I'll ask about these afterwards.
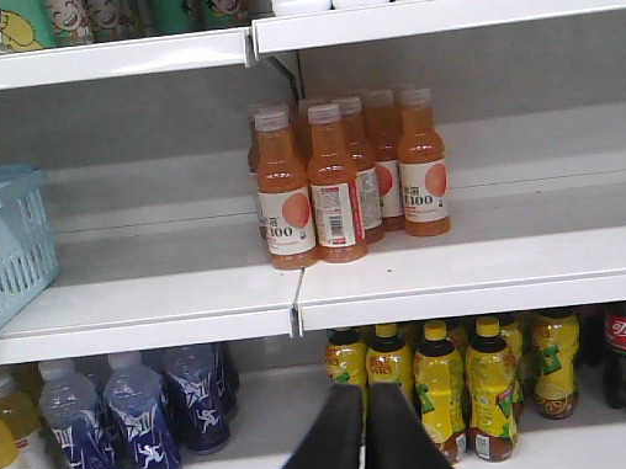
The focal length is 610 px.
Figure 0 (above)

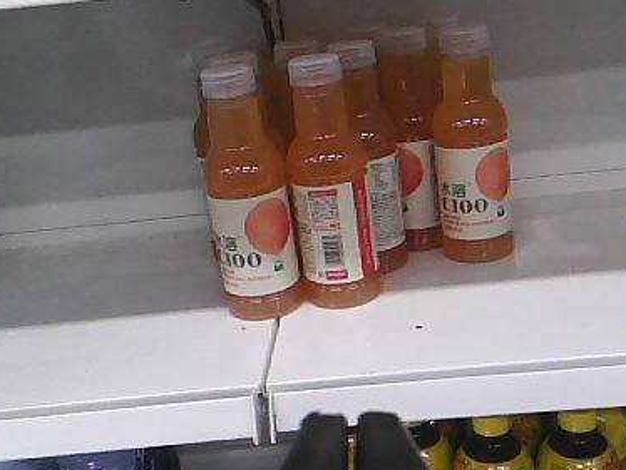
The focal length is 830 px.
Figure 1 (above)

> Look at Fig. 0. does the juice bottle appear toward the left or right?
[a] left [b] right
b
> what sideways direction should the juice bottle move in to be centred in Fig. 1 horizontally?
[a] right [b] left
b
